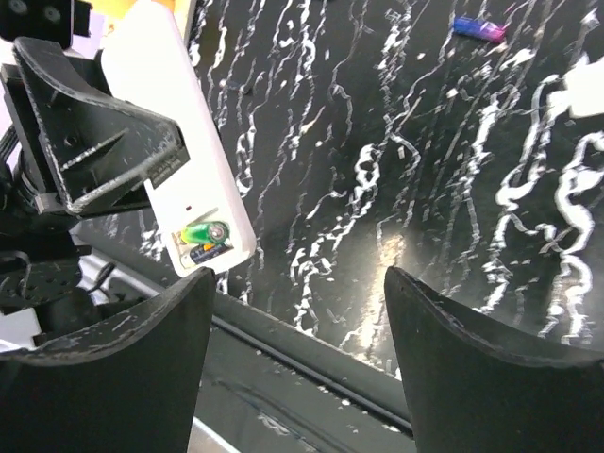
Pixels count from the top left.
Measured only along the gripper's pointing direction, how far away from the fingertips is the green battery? 3.1 centimeters
